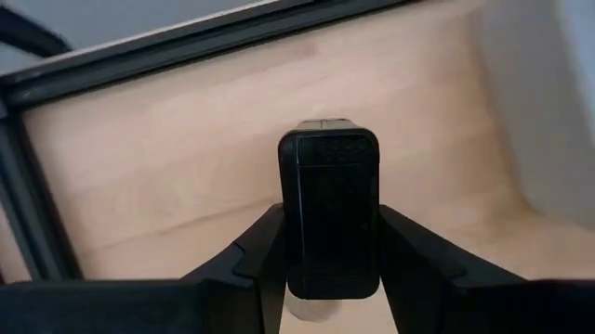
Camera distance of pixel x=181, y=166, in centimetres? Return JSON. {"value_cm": 22.6}
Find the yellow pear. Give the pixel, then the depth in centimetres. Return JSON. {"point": null, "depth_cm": null}
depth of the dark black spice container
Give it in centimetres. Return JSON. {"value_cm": 9.5}
